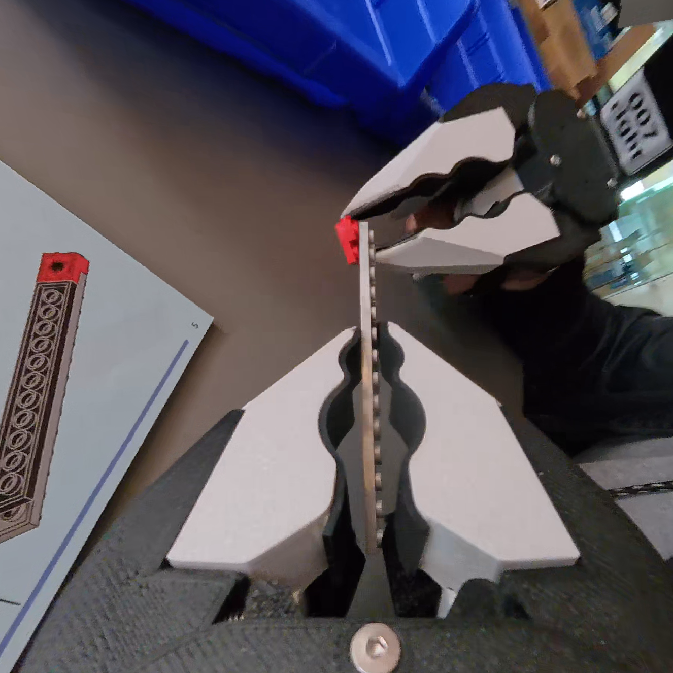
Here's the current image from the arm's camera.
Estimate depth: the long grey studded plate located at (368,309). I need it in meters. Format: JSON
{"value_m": 0.138}
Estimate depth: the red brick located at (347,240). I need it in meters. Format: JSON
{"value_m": 0.165}
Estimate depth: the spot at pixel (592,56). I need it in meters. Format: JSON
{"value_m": 1.281}
